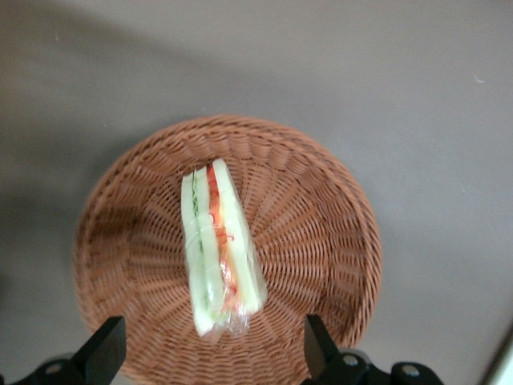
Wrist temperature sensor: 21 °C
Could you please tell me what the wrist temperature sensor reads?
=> The wrist temperature sensor reads 21 °C.
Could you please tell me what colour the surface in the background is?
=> The surface is grey.
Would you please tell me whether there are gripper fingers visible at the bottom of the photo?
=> Yes, there are.
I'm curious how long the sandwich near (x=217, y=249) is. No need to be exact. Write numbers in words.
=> six inches
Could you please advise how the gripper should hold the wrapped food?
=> Gently, without squashing it.
